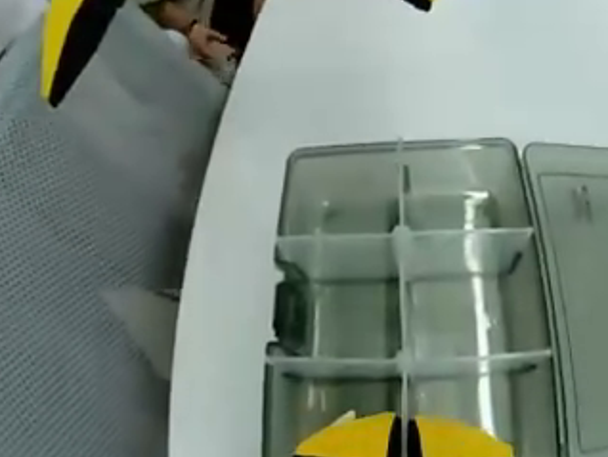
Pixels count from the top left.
**Find the depth of point column 144, row 354. (in inches) Answer in JSON.**
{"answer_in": 9.1}

**closest to cam between point column 471, row 190 and point column 314, row 102? Answer in JSON.**
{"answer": "point column 471, row 190"}

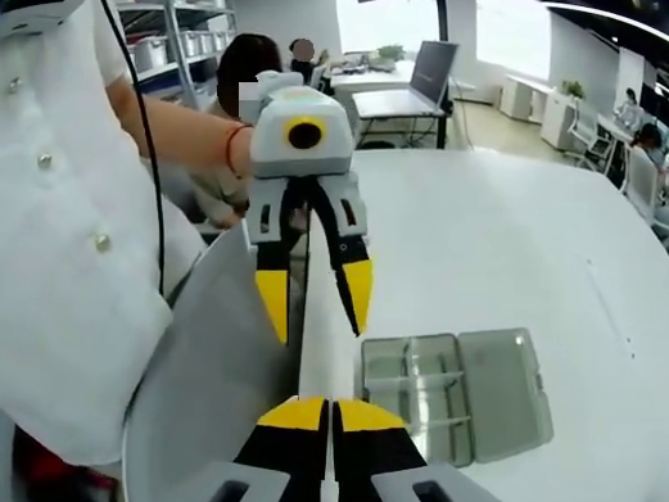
**Find the depth of point column 396, row 394. (in inches) Answer in JSON.**
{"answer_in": 11.3}

**closest to cam between point column 149, row 447 and point column 452, row 348? Answer in JSON.**
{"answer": "point column 149, row 447"}

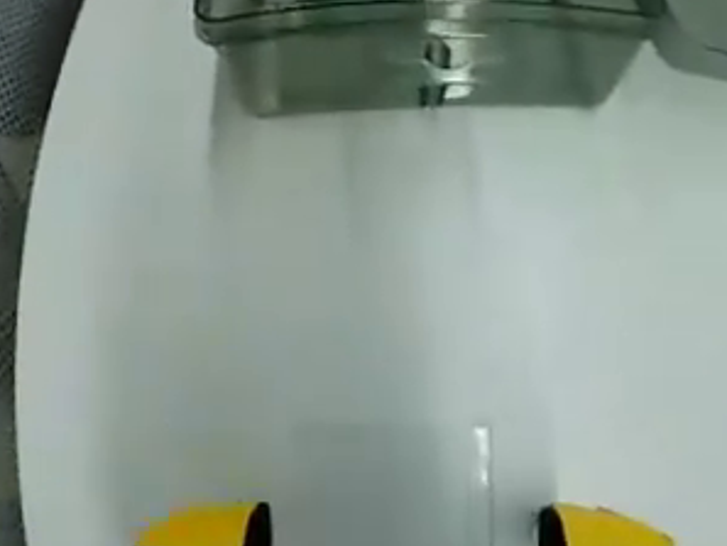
**Find the depth of point column 387, row 385. (in inches) Answer in JSON.**
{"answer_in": 5.0}

**closest to cam between point column 214, row 488 and point column 184, row 520? Answer in JSON.**
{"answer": "point column 184, row 520"}

